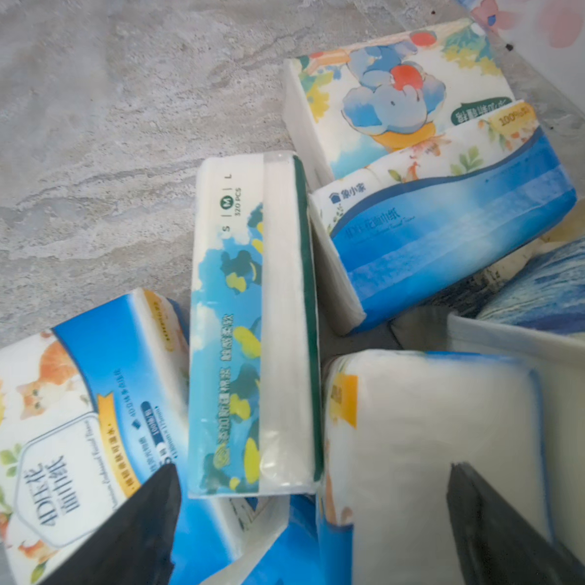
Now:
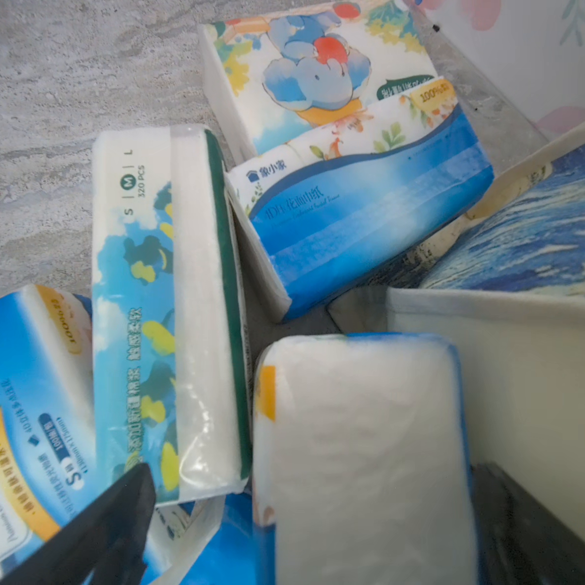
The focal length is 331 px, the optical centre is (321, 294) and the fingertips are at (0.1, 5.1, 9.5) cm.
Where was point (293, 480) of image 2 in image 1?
[371, 485]
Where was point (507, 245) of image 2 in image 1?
[575, 282]
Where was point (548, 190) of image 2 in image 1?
out of view
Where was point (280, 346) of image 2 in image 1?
[362, 357]
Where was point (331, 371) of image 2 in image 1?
[410, 386]
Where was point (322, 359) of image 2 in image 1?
[402, 373]
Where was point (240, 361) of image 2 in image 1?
[316, 369]
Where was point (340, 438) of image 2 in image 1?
[417, 450]
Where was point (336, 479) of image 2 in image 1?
[412, 488]
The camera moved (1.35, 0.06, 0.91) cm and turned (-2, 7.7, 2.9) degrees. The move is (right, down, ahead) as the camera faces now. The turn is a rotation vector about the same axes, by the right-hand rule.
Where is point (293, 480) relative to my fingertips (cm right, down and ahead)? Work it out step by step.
In image 1: (371, 485)
Lens distortion: small
Corrected for the turn = (371, 485) rotated by (2, -7.7, -2.9) degrees = (335, 466)
Parallax in x = 335 − 293 = 42 px
Pixels from centre = 335 − 321 = 14 px
Depth = (focal length × move right − pixels from centre × move ahead) / parallax = (331 × 1.35 − 14 × 0.91) / 42 = (446.85 − 12.74) / 42 = 434.11 / 42 = 10.3 cm
Right of the camera ≈ -0.9 cm
Down from the camera ≈ 5.4 cm
Offset = (right, down, depth) − fingertips = (-0.9, 5.4, 10.3) − (0.1, 5.1, 9.5) = (-1.0, 0.3, 0.8) cm
If I closed now, would that point be between the fingertips? maybe
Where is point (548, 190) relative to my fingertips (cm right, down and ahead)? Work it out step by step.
In image 1: out of view, so can't triangulate
Depth ≈ 16.2 cm
Right of the camera ≈ 11.2 cm
Down from the camera ≈ -4.8 cm
Offset = (right, down, depth) − fingertips = (11.2, -4.8, 16.2) − (0.1, 5.1, 9.5) = (11.1, -9.9, 6.7) cm
If I closed now, would that point be between the fingertips? no
